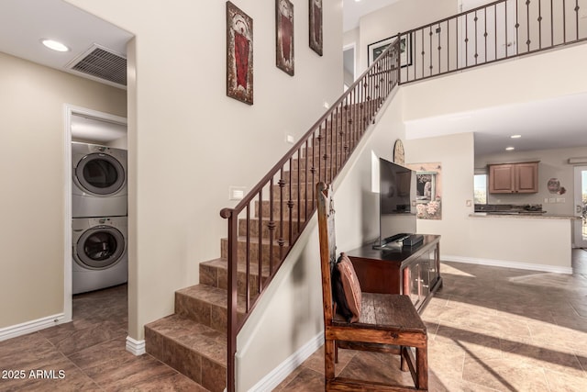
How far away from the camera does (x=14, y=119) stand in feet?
7.94

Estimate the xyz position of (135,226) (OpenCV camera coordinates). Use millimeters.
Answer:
(-1215, 232, 2150)

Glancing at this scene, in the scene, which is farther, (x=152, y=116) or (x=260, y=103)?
(x=260, y=103)

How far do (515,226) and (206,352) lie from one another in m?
5.72

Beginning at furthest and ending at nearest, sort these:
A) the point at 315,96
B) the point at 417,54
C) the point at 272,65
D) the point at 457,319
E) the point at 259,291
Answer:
the point at 417,54, the point at 315,96, the point at 272,65, the point at 457,319, the point at 259,291

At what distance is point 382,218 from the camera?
109 inches

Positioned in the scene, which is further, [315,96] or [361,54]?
[361,54]

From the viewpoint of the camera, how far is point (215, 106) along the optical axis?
2775 mm

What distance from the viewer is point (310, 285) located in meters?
2.21

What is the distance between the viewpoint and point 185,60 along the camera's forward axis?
2.50 meters

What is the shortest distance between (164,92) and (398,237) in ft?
9.09

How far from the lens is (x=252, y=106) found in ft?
10.5

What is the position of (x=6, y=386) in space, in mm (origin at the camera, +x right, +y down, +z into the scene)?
(-1831, 1219, 1789)

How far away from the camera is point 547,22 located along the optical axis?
203 inches

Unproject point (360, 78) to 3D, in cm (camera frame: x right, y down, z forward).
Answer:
(79, -137, 326)

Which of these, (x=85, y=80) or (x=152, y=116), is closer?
(x=152, y=116)

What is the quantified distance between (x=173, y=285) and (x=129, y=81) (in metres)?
1.70

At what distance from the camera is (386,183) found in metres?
2.83

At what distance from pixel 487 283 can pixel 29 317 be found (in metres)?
5.44

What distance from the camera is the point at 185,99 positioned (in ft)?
8.19

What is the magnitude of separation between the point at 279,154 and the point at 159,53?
1.73 meters

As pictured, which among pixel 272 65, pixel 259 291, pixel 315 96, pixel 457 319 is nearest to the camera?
pixel 259 291

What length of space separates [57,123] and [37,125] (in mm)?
154
